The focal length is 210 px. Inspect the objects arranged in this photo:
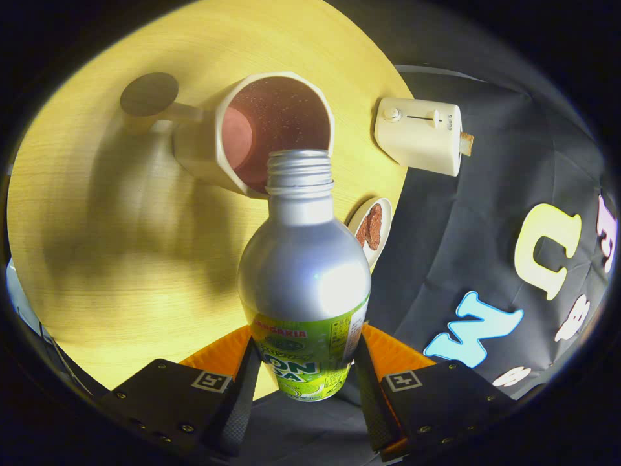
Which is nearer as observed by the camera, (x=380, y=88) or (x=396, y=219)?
(x=380, y=88)

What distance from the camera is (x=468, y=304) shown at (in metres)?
0.515

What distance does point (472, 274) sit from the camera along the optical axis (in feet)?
1.716

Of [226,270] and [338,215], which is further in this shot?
[338,215]

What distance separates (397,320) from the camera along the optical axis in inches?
25.63

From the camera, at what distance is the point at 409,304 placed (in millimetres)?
635

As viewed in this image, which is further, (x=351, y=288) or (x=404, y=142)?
(x=404, y=142)

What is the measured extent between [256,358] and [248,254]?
81mm

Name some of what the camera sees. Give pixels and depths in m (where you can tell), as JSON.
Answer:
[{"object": "wooden table", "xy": [102, 246]}, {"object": "small white plate", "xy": [369, 253]}, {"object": "silver bottle", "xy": [303, 272], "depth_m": 0.077}, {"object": "cream cup", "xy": [270, 129]}, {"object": "dark round coaster", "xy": [149, 93]}, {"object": "cream toaster", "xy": [419, 134], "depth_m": 0.305}]

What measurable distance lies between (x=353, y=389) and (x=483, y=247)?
856 millimetres

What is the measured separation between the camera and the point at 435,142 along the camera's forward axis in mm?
296

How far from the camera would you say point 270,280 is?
78 mm

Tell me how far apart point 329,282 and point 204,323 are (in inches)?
11.09

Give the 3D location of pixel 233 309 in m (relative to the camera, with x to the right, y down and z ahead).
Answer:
(-0.119, 0.136, 0.294)

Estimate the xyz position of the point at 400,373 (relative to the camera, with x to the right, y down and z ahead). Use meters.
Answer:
(0.040, 0.070, 0.067)

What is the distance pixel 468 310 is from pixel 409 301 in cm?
22.3

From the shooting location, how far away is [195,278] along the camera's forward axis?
0.770 feet

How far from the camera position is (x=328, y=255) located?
0.080m
